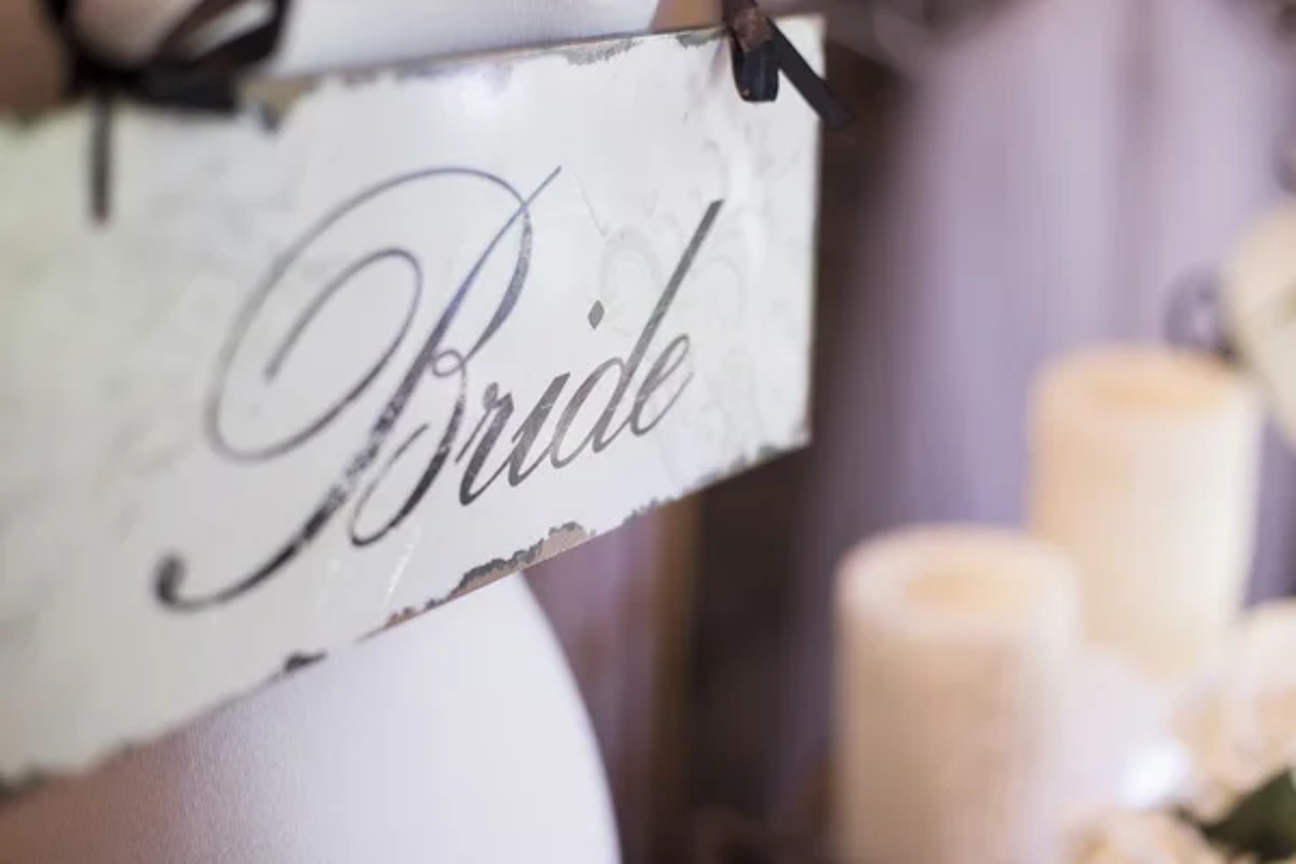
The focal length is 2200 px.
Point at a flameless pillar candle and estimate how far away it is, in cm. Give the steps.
Pixel: (1148, 495)
Edges: (1126, 348), (1178, 677)
Apparent size = √((1178 − 1126)² + (677 − 348)²) = 333 px
Physical size ≈ 11.0 cm
Distance = focal length × physical size / apparent size = 2200 × 11.0 / 333 = 72.7 cm
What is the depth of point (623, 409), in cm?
48.4
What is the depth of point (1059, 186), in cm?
78.2
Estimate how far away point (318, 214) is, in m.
0.429
